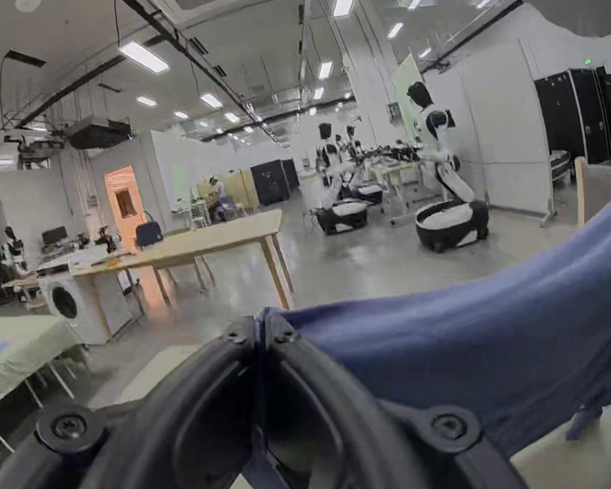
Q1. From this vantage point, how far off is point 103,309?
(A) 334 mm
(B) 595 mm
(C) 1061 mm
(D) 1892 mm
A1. D

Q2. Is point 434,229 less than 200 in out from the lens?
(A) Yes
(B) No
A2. A

